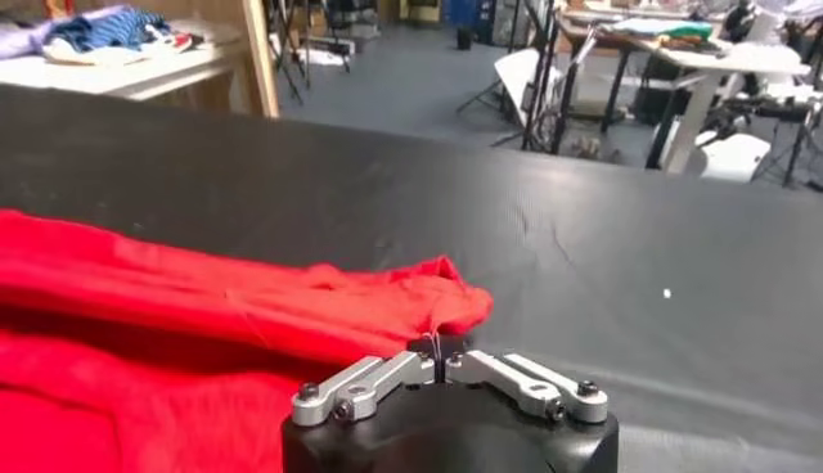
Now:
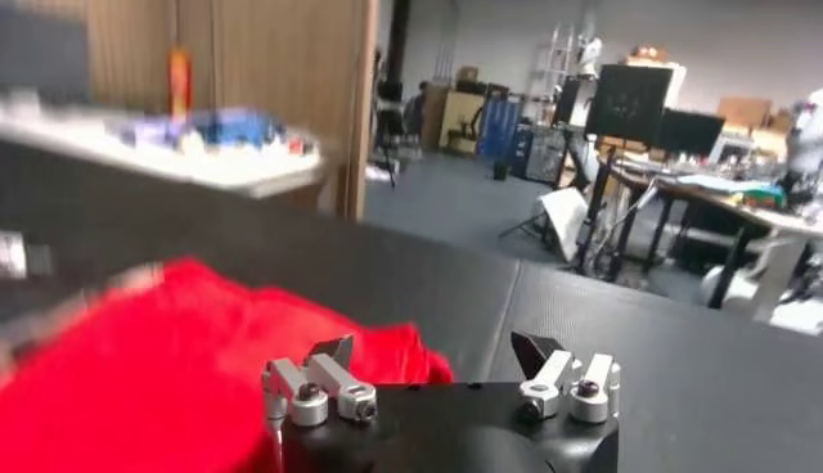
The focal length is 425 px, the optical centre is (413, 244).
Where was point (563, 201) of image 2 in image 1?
[519, 64]
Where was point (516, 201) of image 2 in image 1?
[478, 70]
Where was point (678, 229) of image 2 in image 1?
[639, 81]
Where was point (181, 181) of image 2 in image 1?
[41, 92]
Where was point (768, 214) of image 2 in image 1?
[683, 53]
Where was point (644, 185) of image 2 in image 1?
[584, 37]
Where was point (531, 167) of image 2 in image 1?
[495, 31]
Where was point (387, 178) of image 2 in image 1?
[340, 61]
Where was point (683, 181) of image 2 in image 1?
[617, 28]
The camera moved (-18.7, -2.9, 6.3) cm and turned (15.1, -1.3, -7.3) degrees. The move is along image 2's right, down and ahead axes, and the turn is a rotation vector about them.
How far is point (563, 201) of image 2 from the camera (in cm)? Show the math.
Match in image 1: (519, 64)
Lens distortion: small
With the camera's turn undone = (519, 64) rotated by (-15.1, 1.3, 7.3) degrees = (536, 199)
Parallax in x = 536 − 563 = -27 px
Pixels from centre = 536 − 413 = 123 px
Depth = (focal length × move right − pixels from centre × move ahead) / parallax = (425 × (-18.7) − 123 × 6.3) / (-27) = (-7947.5 − 774.9) / (-27) = -8722.4 / (-27) = 323.1 cm
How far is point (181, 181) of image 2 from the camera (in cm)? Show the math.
Match in image 1: (41, 92)
Lens distortion: small
With the camera's turn undone = (41, 92) rotated by (-15.1, 1.3, 7.3) degrees = (95, 171)
Parallax in x = 95 − 181 = -86 px
Pixels from centre = 95 − 413 = -318 px
Depth = (focal length × move right − pixels from centre × move ahead) / parallax = (425 × (-18.7) − (-318) × 6.3) / (-86) = (-7947.5 − (-2003.4)) / (-86) = -5944.1 / (-86) = 69.1 cm
